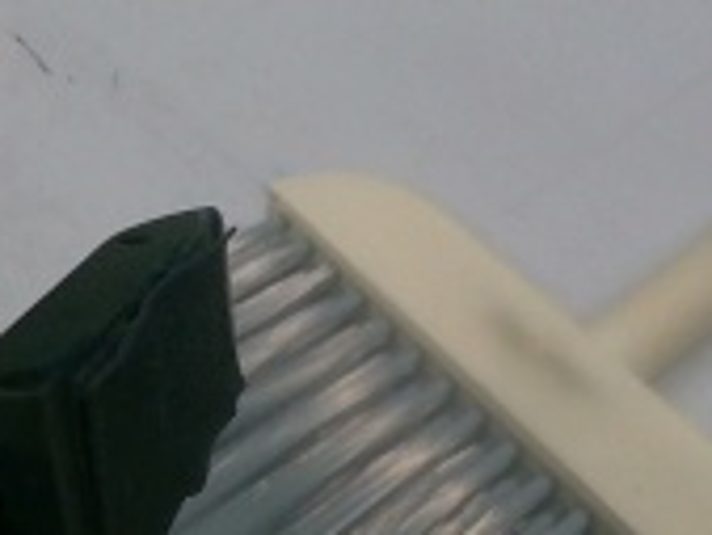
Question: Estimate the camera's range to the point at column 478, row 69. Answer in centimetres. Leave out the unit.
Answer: 30.9

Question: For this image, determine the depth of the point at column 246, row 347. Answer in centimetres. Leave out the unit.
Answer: 19.6

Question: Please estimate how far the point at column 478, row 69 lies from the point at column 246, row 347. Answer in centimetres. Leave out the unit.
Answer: 15.4

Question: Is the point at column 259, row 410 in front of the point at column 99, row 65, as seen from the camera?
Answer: Yes

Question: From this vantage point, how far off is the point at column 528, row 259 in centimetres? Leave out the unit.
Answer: 24.8

